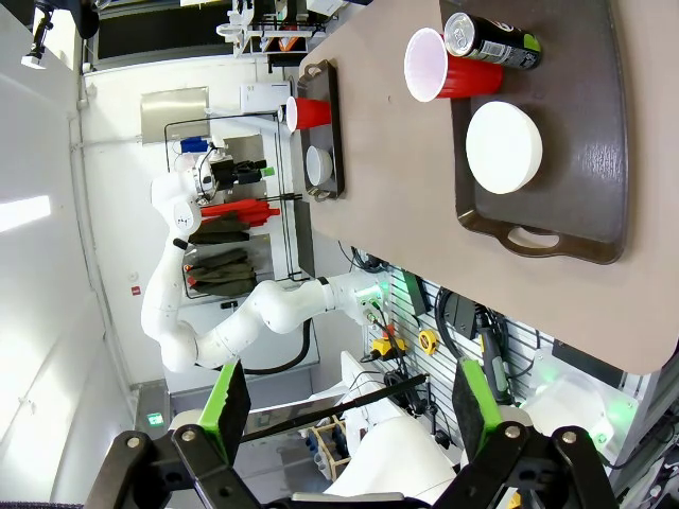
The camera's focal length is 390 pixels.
Under 5 ft from the camera, the spot at x=112, y=171?
A. Yes
B. No
Answer:
B. No
From the camera's viewpoint, is the spot at x=47, y=476 closer in than the spot at x=48, y=218?
A. No
B. Yes
Answer:
B. Yes
Work out how far the spot at x=103, y=183 is from the camera's viewpoint.
A. 12 ft
B. 35 ft
C. 20 ft
D. 60 ft
Answer:
A. 12 ft
what is the distance from camera to the spot at x=126, y=156 minus the distance to the spot at x=32, y=316
A. 8 ft
B. 5 ft
C. 16 ft
Answer:
B. 5 ft
